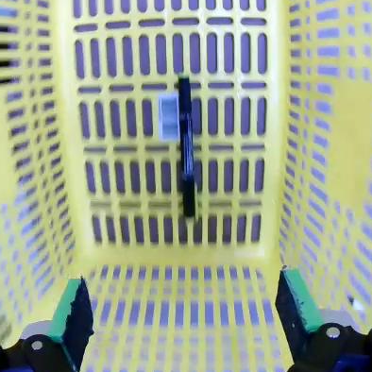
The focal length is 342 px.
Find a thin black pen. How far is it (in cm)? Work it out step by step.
Position in the image: (185, 150)
Edge pixels: (183, 76), (190, 217)
Apparent size = √((190 − 183)² + (217 − 76)²) = 141 px
Actual size ≈ 12.2 cm
Distance from the camera = focal length × actual size ÷ apparent size = 342 × 12.2 ÷ 141 = 29.6 cm
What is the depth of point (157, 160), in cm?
29.7
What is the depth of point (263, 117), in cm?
28.3
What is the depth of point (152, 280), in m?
0.301
